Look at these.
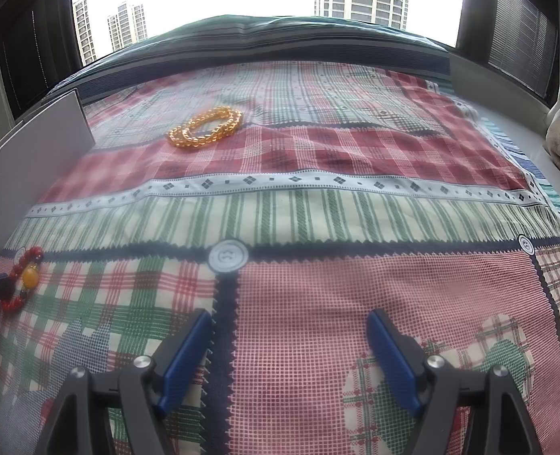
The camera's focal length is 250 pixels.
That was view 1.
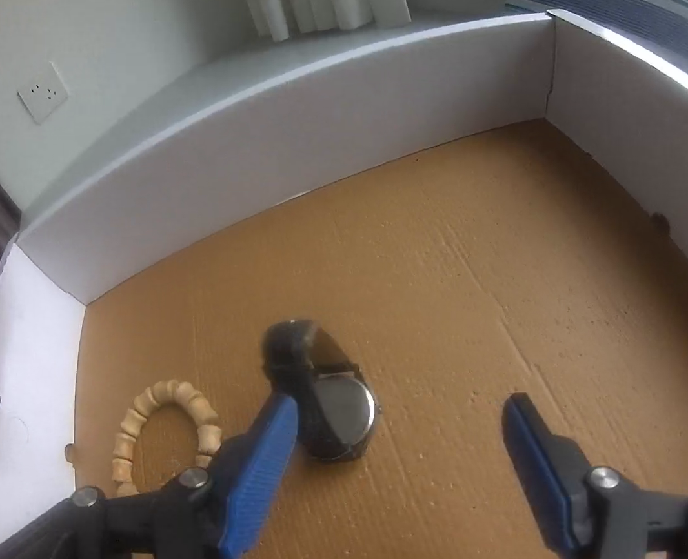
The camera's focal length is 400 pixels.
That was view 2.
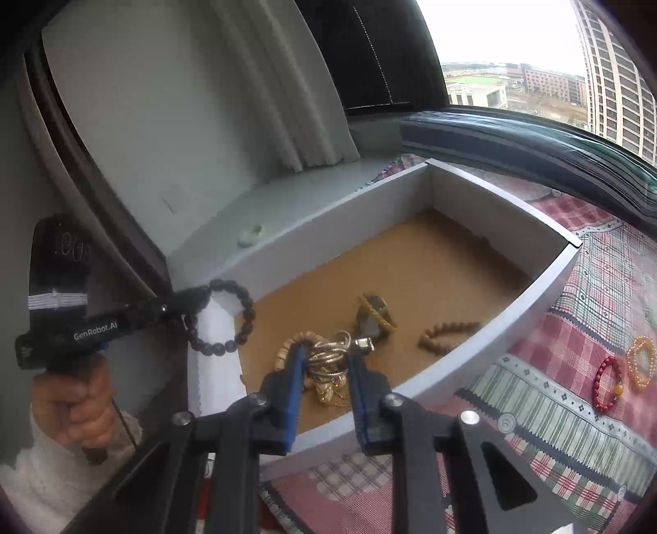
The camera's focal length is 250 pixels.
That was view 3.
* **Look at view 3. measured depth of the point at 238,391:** 31.6 centimeters
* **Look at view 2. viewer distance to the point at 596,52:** 19.0 centimeters
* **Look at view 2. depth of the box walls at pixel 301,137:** 26.1 centimeters
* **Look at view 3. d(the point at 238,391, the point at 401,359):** 22.3 centimeters
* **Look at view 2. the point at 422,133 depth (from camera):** 28.0 centimeters
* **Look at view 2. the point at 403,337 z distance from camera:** 20.8 centimeters
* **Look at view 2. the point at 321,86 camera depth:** 23.7 centimeters
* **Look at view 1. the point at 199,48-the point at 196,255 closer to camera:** the point at 196,255
